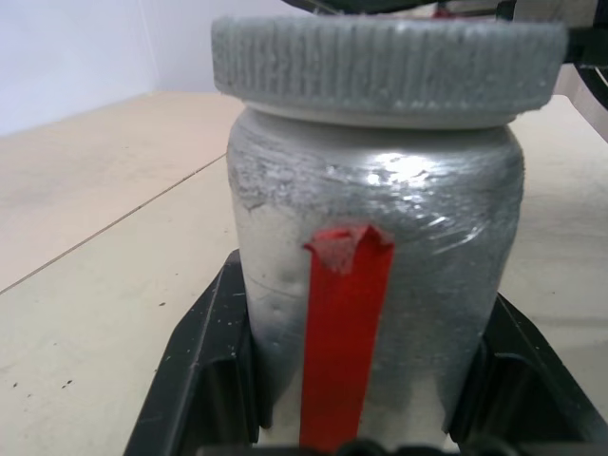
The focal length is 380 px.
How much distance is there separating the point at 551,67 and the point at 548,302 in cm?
16.9

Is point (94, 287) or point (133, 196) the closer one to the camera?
point (94, 287)

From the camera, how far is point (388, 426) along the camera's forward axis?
63 millimetres

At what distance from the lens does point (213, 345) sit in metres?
0.060

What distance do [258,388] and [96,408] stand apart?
0.117 meters

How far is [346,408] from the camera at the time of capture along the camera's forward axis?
0.061 metres

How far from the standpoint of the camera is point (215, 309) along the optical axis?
0.218 ft

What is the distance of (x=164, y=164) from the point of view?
0.389m

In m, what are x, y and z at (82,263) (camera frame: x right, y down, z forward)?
(-0.148, 0.023, 0.247)

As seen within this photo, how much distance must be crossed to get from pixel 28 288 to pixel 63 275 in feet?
0.065

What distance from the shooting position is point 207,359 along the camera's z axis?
5.8cm

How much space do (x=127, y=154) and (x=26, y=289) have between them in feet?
0.788

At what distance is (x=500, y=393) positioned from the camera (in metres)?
0.062

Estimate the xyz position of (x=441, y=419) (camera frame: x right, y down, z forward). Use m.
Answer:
(0.024, 0.034, 0.066)

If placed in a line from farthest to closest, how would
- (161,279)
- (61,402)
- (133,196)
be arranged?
(133,196), (161,279), (61,402)

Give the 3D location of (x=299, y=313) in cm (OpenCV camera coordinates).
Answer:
(-0.1, 1.3, 5.6)

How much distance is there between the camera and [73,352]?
17.6 centimetres

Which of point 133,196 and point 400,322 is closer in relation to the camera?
point 400,322

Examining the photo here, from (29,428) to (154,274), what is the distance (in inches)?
3.95

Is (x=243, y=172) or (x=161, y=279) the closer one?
(x=243, y=172)

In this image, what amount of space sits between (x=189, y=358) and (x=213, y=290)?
1.6 cm

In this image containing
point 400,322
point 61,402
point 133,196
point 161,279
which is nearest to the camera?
point 400,322

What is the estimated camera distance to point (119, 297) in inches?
8.33
